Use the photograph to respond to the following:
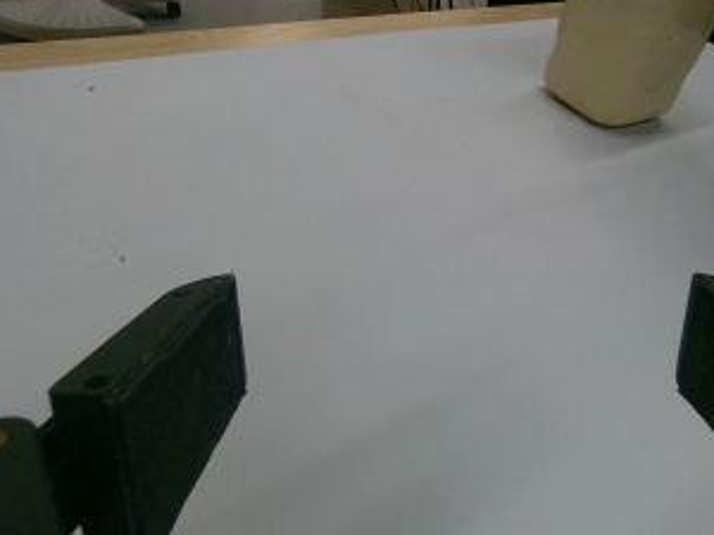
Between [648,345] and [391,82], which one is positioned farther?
[391,82]

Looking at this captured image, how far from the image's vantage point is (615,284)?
239 millimetres

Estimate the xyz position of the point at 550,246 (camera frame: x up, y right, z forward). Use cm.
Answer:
(1.1, 9.9, 25.7)

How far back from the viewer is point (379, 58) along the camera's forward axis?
0.41 meters

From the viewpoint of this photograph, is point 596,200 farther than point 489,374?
Yes

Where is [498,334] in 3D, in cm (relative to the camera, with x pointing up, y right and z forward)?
(-2.8, 6.0, 21.3)

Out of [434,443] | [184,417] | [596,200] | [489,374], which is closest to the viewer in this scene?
[184,417]

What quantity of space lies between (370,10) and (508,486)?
1823 millimetres

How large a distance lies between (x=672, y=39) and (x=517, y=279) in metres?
0.21

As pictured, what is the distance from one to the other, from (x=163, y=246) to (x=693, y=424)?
0.761 feet

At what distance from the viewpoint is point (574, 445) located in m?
0.18

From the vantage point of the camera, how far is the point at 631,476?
16.9 cm

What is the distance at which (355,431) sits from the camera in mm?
178

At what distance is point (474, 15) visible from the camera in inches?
22.26

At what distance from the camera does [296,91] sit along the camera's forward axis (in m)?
0.36

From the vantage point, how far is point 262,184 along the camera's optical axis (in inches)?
10.92

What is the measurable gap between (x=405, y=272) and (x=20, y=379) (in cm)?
15.0
